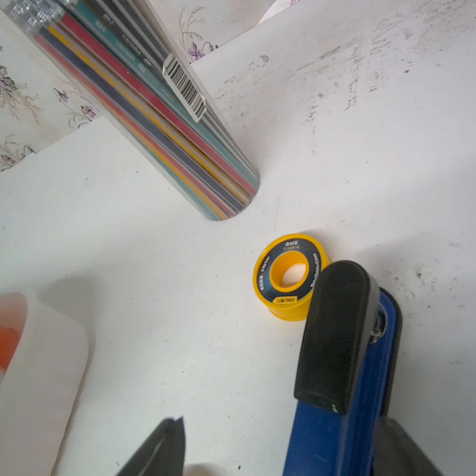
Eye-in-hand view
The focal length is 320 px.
<question>Tell me the sideways offset of the blue stapler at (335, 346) relative to the end effector.</question>
<answer>2.7 centimetres right</answer>
<question>What forward distance along the approach axis separates the fingertips from the blue stapler?</question>
<answer>4.6 centimetres</answer>
